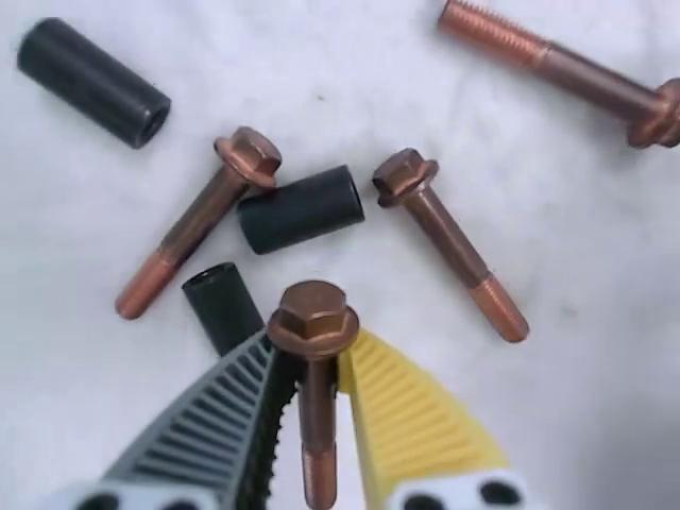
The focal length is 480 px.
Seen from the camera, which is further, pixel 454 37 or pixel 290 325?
pixel 454 37

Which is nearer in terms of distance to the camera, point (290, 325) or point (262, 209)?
point (290, 325)

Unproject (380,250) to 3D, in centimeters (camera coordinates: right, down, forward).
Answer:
(1.3, -0.2, 16.0)

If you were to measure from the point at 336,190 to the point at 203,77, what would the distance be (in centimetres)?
5.5

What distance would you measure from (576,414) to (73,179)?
19.2 cm

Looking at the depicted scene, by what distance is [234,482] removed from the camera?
3.15 inches

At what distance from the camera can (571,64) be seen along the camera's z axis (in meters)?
0.133

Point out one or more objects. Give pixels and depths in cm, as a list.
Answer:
- copper bolt (317,425): 12.4 cm

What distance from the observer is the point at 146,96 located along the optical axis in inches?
5.38

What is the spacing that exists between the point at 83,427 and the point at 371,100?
0.519 feet

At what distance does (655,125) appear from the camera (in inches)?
5.24

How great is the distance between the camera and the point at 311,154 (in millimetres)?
153

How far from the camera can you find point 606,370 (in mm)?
170

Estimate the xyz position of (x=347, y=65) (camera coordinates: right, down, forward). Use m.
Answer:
(0.002, -0.058, 0.145)

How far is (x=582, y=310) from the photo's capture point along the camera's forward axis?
164 millimetres

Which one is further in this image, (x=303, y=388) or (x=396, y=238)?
(x=396, y=238)

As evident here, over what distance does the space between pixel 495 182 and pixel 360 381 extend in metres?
0.083

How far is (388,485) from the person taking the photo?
82 millimetres
